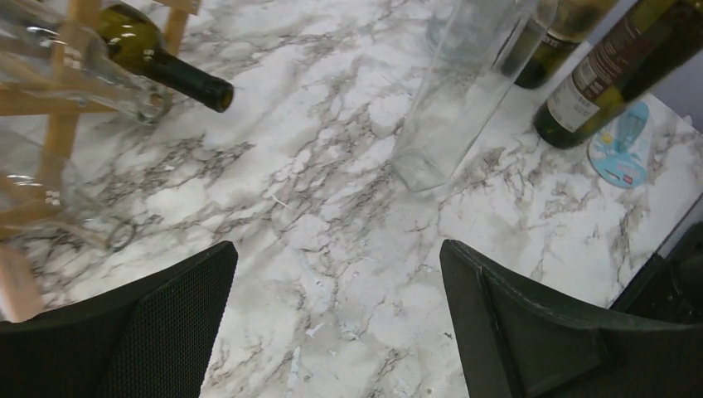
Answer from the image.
Is there more horizontal room between the wine rack seen at <21, 103> and the left edge of the photo than between it and the right edge? Answer: No.
Splitting the image down the middle and listing items per half, on which half's list, left or right, does the wine rack seen at <21, 103> not appear? Answer: Right.
If this photo were cut into a left photo and a right photo, which one, left or right, would the dark green wine bottle seen at <559, 46> mostly be missing from? Answer: Left.
Swiping the dark green wine bottle seen at <559, 46> away from the gripper: right or left, from the camera's view? Answer: Right.
